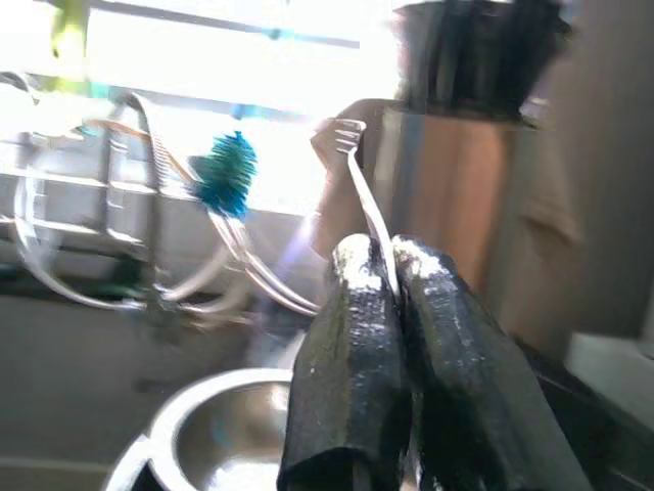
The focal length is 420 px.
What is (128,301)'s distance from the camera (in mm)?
487

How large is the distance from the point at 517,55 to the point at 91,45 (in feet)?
1.563

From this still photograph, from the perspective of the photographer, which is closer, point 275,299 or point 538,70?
point 538,70

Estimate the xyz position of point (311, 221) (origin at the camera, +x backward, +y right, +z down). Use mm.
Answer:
(-535, -25, -28)

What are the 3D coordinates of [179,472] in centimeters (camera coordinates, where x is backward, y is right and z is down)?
(-18.0, -6.7, 10.1)

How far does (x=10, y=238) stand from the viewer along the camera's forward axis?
1.609 feet

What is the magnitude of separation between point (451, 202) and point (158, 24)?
0.431 metres

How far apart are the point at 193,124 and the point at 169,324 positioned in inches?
10.40

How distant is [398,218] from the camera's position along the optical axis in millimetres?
330

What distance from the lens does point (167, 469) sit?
0.576 ft

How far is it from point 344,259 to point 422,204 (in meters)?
0.252

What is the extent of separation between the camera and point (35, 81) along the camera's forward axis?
48.7 centimetres

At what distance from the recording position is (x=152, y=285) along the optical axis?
392mm

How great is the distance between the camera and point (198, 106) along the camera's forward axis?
0.522 meters

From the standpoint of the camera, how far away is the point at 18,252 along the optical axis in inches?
19.78

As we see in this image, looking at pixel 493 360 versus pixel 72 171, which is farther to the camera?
pixel 72 171

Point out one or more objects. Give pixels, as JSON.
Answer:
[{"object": "fork", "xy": [359, 174]}]
